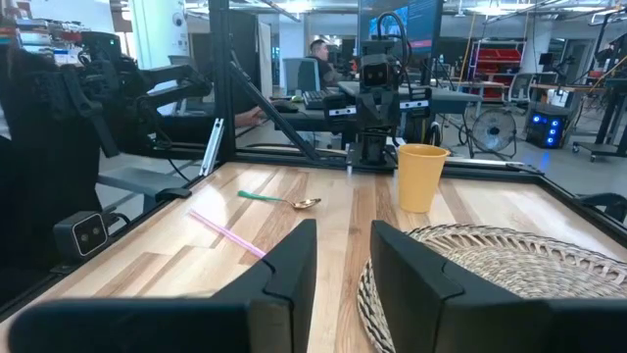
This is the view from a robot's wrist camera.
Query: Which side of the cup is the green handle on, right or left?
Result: Left.
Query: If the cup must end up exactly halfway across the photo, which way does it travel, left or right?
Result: Left.
